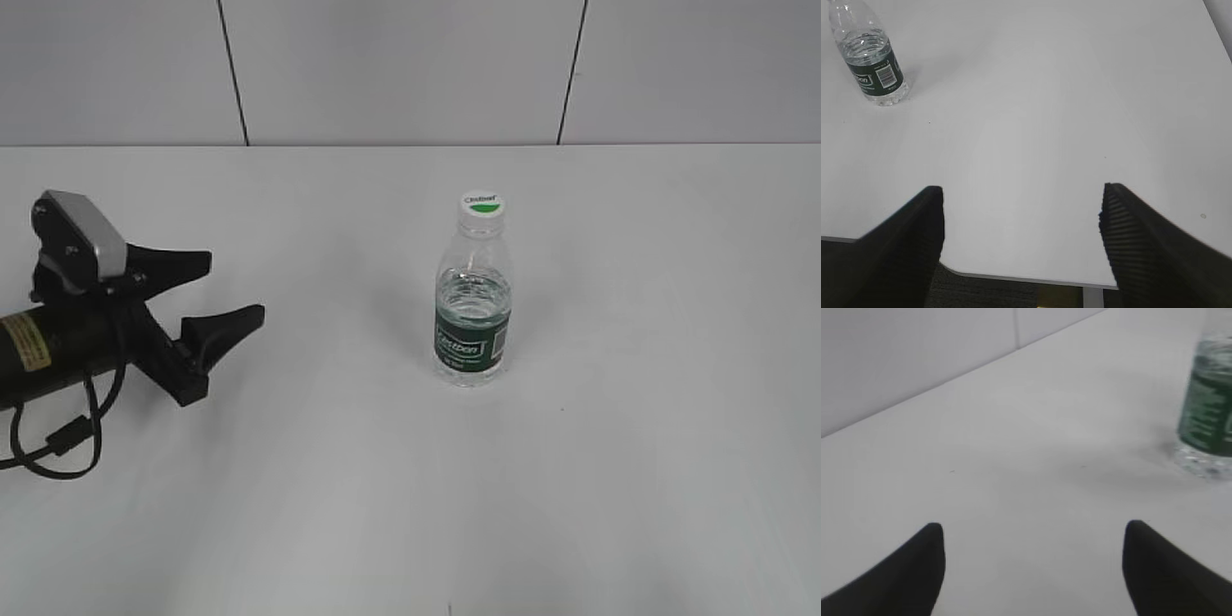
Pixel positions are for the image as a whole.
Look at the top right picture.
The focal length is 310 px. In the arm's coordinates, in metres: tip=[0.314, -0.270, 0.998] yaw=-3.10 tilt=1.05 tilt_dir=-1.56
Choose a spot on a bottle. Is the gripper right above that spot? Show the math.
Bottle: pixel (874, 61)
Going straight down, the gripper lands at: (1008, 306)
Error right in the image ≈ -0.166 m
Error up in the image ≈ 0.254 m
Image right, in the arm's axes = (cos(yaw), sin(yaw)) = (cos(-3.10), sin(-3.10)) = (-0.999, -0.042)
Image up, in the arm's axes = (-sin(yaw), cos(yaw)) = (0.042, -0.999)
Move = error right · image right + error up · image up = -0.166 · (-0.999, -0.042) + 0.254 · (0.042, -0.999) = (0.177, -0.247) m
New position = tip + move = (0.314, -0.270) + (0.177, -0.247) = (0.491, -0.517) m
Length of the move = √(0.177² + (-0.247)²) = 0.304 m
Lined up (within 0.02 m)? 0.304 ≥ 0.02, so no
